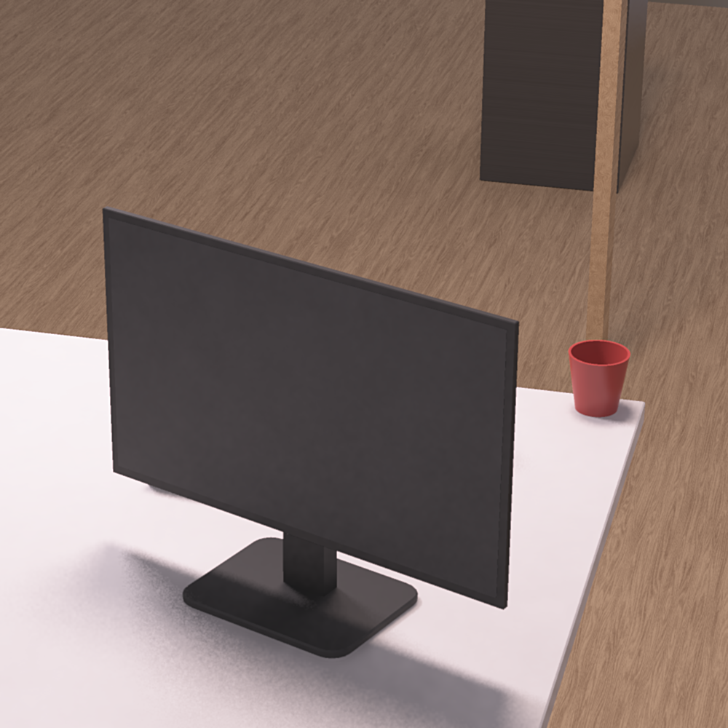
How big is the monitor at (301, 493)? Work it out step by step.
Real size ≈ 41.0 cm
Edges: (295, 646), (311, 263)
Size in the image = √((311 - 295)² + (646 - 263)²) = 383 px
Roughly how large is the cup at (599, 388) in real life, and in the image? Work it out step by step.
Real size ≈ 10.2 cm
Edges: (599, 340), (599, 416)
Size in the image = 416 - 340 = 76 px
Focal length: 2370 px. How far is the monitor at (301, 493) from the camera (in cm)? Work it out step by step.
Distance from the camera = focal length · real size / size in the image = 2370 · 41.0 / 383 = 253.7 cm
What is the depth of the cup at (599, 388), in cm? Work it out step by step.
Distance from the camera = focal length · real size / size in the image = 2370 · 10.2 / 76 = 318.1 cm
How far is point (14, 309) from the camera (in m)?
5.13
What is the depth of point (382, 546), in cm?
249.2
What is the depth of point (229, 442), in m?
2.57
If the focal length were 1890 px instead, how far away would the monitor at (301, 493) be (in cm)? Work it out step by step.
Distance from the camera = focal length · real size / size in the image = 1890 · 41.0 / 383 = 202.3 cm
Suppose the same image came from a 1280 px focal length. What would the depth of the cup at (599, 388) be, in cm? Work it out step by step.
Distance from the camera = focal length · real size / size in the image = 1280 · 10.2 / 76 = 171.8 cm
